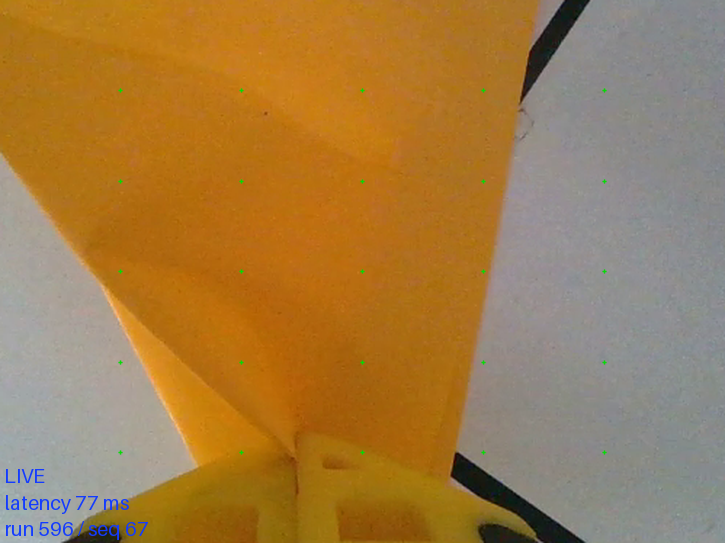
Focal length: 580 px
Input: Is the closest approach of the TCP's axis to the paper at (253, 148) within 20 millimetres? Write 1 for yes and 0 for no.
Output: 0
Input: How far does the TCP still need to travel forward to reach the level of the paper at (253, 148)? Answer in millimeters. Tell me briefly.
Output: About 35 millimetres along the axis.
